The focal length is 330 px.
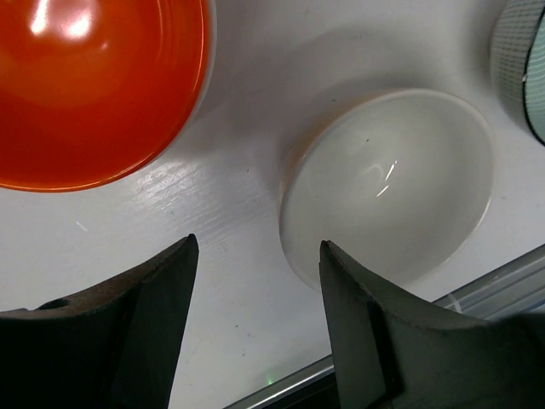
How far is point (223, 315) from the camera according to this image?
25.6 cm

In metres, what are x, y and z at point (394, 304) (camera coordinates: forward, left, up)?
(0.078, -0.029, -0.023)

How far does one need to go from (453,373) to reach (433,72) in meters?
0.20

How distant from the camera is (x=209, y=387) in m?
0.29

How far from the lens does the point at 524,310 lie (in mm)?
332

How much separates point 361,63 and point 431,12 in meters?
0.04

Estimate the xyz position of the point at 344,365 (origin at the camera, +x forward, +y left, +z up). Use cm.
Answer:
(9.8, -2.2, -4.7)

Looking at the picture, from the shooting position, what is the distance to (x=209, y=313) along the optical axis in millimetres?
252

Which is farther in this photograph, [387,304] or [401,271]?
[401,271]

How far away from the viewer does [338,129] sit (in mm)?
201

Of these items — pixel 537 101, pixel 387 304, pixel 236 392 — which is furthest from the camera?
pixel 236 392

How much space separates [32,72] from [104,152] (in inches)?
1.63

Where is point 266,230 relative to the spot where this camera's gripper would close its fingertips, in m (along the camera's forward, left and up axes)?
(0.077, -0.002, 0.002)

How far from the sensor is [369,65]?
0.19 meters

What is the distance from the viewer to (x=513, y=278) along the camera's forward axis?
12.10 inches

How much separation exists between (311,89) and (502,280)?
0.863 feet

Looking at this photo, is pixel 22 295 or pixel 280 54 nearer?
pixel 280 54

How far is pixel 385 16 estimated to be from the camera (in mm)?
176

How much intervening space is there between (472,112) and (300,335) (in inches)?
8.51

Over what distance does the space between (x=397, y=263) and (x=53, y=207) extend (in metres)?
0.20

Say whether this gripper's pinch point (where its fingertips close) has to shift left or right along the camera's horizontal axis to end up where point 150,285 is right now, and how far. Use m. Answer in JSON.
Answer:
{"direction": "left", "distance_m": 0.028}

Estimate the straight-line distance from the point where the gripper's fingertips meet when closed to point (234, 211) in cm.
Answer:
6.9

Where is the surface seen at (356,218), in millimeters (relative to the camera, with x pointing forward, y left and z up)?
(238, -61, -9)

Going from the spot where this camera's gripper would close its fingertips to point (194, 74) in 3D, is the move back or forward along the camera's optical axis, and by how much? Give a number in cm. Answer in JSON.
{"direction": "back", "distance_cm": 3.8}

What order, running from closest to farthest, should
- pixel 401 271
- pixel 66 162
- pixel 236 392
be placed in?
pixel 66 162 < pixel 401 271 < pixel 236 392

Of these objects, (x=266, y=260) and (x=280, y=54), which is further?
(x=266, y=260)

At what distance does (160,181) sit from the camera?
0.637 feet
